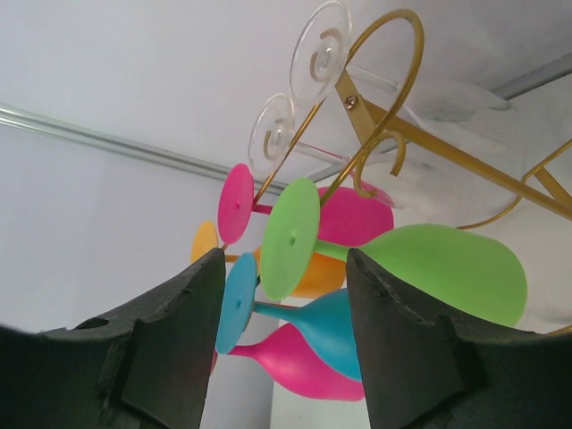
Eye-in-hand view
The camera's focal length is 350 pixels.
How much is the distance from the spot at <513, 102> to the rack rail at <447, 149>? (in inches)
12.5 in
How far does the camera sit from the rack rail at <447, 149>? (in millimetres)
239 mm
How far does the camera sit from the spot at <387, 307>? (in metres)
0.089 m
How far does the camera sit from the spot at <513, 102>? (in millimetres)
467 mm
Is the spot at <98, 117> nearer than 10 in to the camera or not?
No
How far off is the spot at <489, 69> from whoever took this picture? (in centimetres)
46.9 cm
